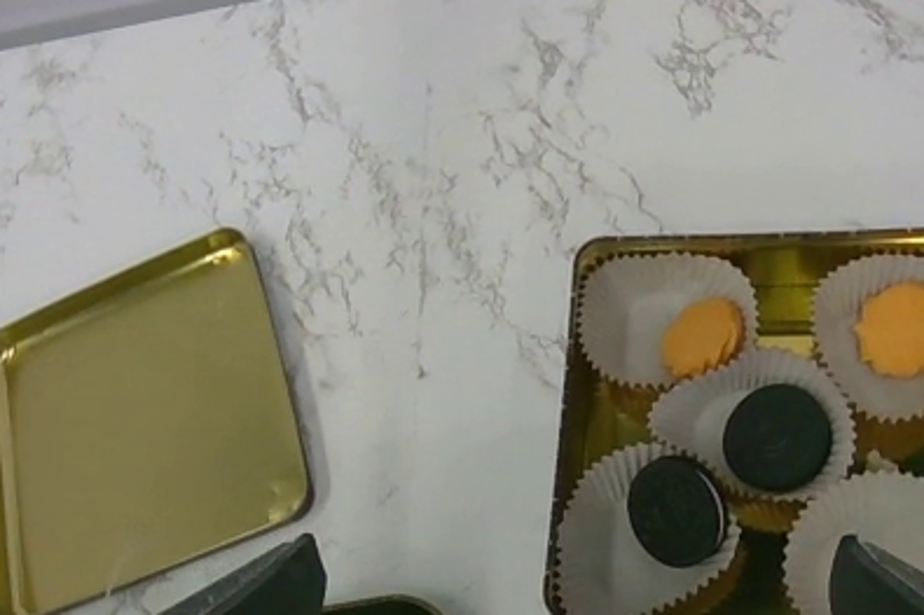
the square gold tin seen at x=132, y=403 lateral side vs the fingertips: Left
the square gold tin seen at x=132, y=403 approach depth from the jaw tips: 254 mm
